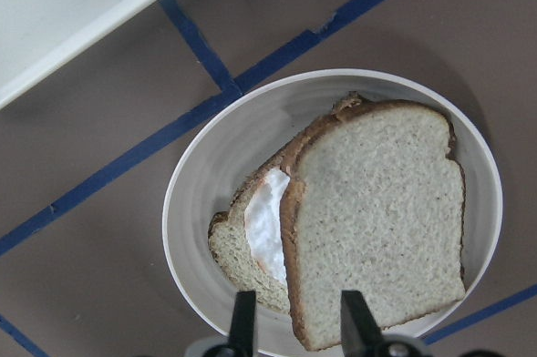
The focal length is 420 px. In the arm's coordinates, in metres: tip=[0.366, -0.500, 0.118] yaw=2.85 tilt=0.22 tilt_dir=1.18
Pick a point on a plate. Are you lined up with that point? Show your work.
Plate: at (248, 132)
Going straight down, the gripper lands at: (292, 234)
Gap right in the image ≈ -0.023 m
Gap up in the image ≈ 0.046 m
Image right, in the arm's axes = (cos(yaw), sin(yaw)) = (cos(2.85), sin(2.85)) = (-0.958, 0.287)
Image up, in the arm's axes = (-sin(yaw), cos(yaw)) = (-0.287, -0.958)
Move = gap right × image right + gap up × image up = -0.023 × (-0.958, 0.287) + 0.046 × (-0.287, -0.958) = (0.009, -0.051) m
New position = tip + move = (0.366, -0.500) + (0.009, -0.051) = (0.375, -0.551) m
Distance to move = √(0.009² + (-0.051)²) = 0.052 m
Lined up (within 0.02 m)? 0.052 ≥ 0.02, so no
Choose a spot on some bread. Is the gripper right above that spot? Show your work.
Bread: at (371, 207)
Going straight down, the gripper lands at: (292, 234)
Gap right in the image ≈ 0.043 m
Gap up in the image ≈ 0.010 m
Image right, in the arm's axes = (cos(yaw), sin(yaw)) = (cos(2.85), sin(2.85)) = (-0.958, 0.287)
Image up, in the arm's axes = (-sin(yaw), cos(yaw)) = (-0.287, -0.958)
Move = gap right × image right + gap up × image up = 0.043 × (-0.958, 0.287) + 0.010 × (-0.287, -0.958) = (-0.044, 0.003) m
New position = tip + move = (0.366, -0.500) + (-0.044, 0.003) = (0.322, -0.497) m
Distance to move = √((-0.044)² + 0.003²) = 0.044 m
Lined up (within 0.02 m)? 0.044 ≥ 0.02, so no
